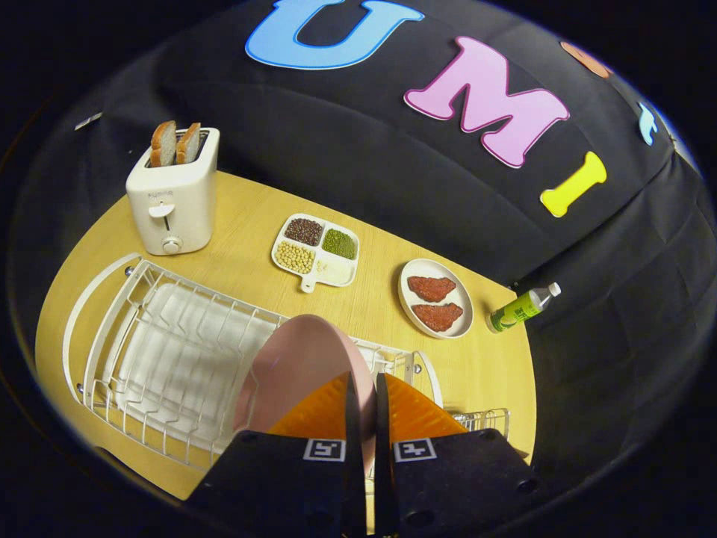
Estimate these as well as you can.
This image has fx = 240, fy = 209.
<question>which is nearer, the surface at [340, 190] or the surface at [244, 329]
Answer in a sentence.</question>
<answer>The nearer one is the surface at [244, 329].</answer>
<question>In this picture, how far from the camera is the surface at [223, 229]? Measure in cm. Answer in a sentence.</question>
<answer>The camera is 41 centimetres from the surface at [223, 229].</answer>
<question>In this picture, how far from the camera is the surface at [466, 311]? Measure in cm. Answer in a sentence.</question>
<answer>The camera is 50 centimetres from the surface at [466, 311].</answer>
